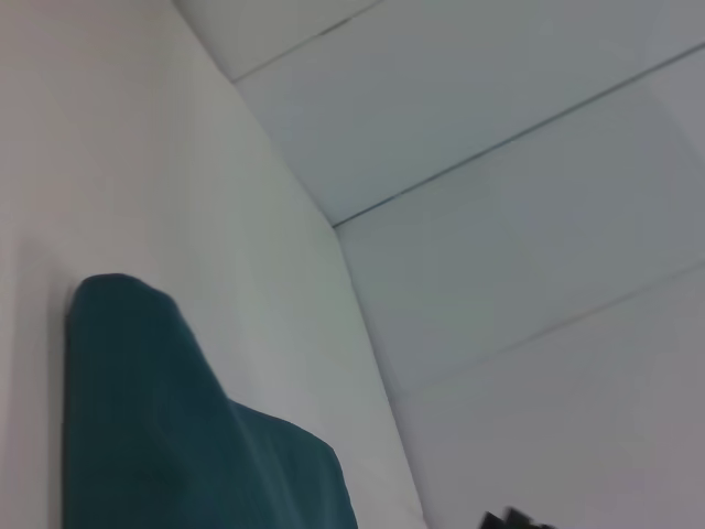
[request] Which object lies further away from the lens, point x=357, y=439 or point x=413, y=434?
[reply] point x=413, y=434
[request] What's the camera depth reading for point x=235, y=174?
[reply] 790 millimetres
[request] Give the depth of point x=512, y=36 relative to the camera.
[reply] 1052 millimetres
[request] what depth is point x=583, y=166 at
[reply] 1114 millimetres
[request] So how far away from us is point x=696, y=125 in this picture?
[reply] 1067 millimetres
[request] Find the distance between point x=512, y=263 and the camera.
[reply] 1081 millimetres
